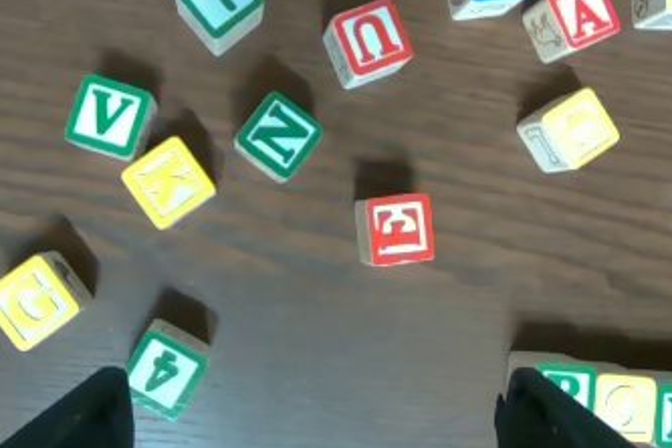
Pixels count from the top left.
the green block at (x=277, y=140) ↔ the yellow-faced wooden cube at (x=39, y=295) distance: 120 mm
the yellow-faced wooden cube at (x=39, y=295) camera depth: 274 mm
the green block at (x=277, y=140) width estimate: 29 mm
the yellow block at (x=170, y=184) est. width: 29 mm
the yellow block at (x=170, y=184) depth from viewpoint: 284 mm
